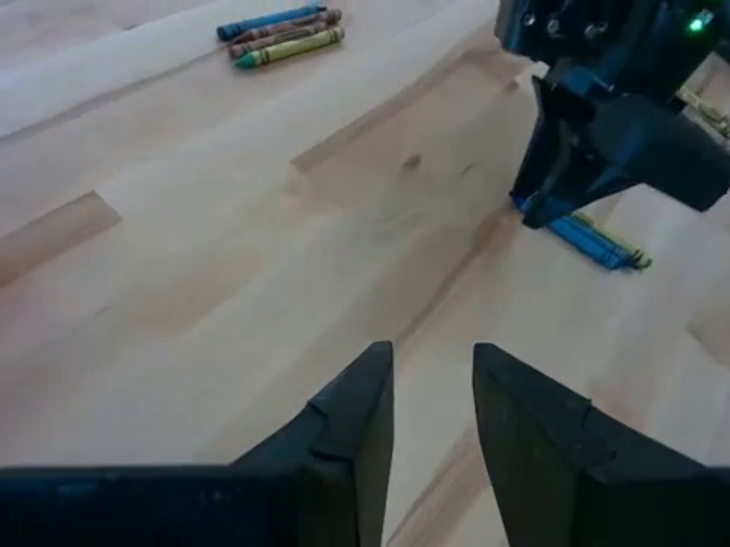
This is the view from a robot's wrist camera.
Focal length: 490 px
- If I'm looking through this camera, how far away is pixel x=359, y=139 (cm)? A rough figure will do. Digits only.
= 33
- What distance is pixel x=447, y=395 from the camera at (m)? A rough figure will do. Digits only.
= 0.26
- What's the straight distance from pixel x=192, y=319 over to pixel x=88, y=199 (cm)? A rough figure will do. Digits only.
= 8
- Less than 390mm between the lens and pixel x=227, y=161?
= yes
